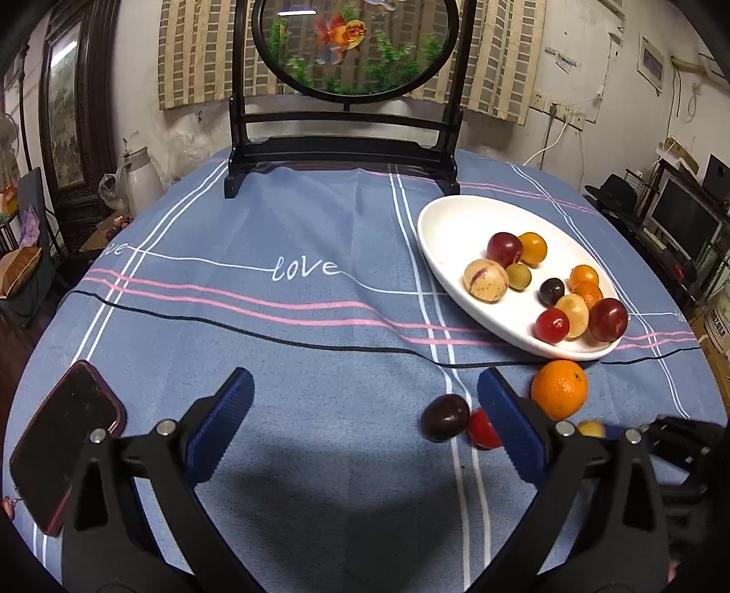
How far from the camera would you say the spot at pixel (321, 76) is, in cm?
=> 32.0 cm.
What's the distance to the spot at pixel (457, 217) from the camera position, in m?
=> 0.316 m.
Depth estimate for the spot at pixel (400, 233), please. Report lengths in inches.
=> 11.9 in.
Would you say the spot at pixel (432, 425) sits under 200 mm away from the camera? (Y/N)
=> Y.
